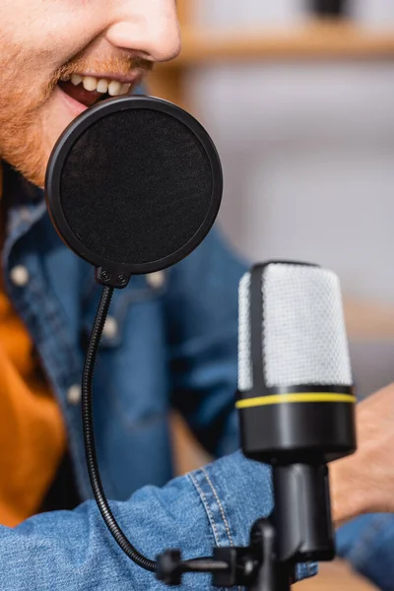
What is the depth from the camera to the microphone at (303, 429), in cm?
71.2
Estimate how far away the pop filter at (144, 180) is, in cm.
79.1
